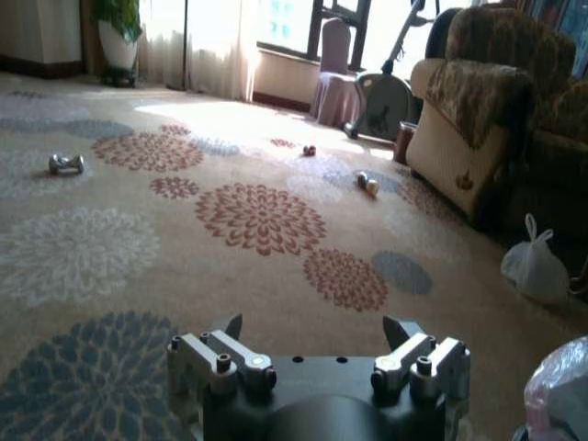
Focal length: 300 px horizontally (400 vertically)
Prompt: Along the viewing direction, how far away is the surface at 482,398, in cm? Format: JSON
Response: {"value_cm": 75.8}

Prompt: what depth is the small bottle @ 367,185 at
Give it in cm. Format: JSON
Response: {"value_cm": 183.5}

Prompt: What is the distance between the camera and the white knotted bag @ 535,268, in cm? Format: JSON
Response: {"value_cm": 119.1}

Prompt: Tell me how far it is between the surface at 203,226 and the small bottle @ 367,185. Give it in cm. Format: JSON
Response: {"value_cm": 106.4}

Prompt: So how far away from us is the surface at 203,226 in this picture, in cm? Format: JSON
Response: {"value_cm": 114.8}

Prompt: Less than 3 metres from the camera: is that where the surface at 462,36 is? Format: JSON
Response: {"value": true}

